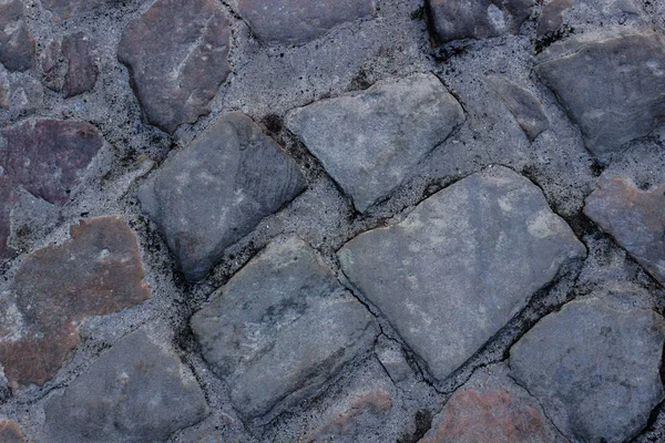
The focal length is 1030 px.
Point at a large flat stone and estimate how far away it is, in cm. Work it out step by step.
Pixel: (460, 264)
Endpoints: (380, 310), (555, 215)
Apparent size = sqrt((555 - 380)^2 + (310 - 215)^2) = 199 px
True size: about 15.0 cm
Depth = focal length * true size / apparent size = 1030 * 15.0 / 199 = 77.6 cm
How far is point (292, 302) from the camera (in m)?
0.779
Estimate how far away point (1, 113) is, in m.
0.819
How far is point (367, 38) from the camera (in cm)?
81.5
